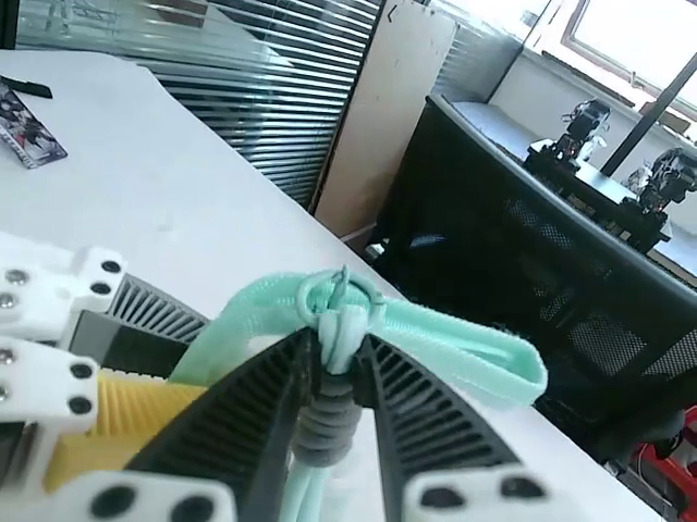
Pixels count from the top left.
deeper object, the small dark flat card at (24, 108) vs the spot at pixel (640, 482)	the spot at pixel (640, 482)
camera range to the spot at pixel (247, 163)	0.696 m
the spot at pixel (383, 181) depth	1.710 m
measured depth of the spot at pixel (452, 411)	0.097 m
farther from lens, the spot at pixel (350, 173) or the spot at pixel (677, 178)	the spot at pixel (350, 173)
